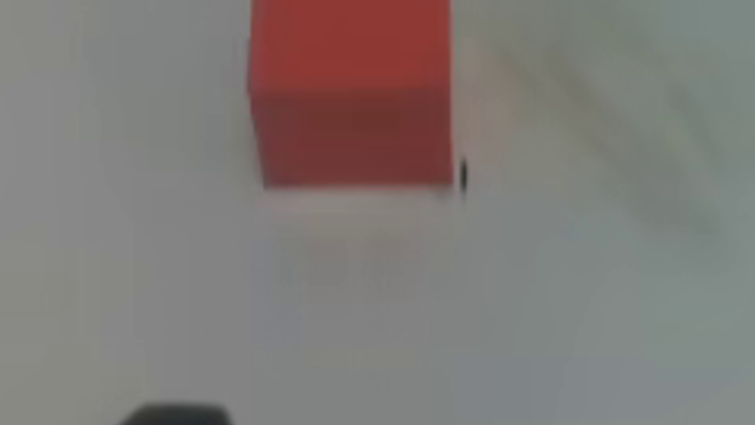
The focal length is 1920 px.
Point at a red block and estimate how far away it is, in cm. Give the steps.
Position in the image: (350, 26)
Edge pixels: (252, 55), (448, 55)
Size in pixels = 448 - 252 = 196 px
Real size ≈ 3.9 cm
Depth = focal length * real size / size in pixels = 1920 * 3.9 / 196 = 38.2 cm
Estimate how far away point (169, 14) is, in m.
0.44
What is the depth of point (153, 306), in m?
0.40
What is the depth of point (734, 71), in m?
0.44
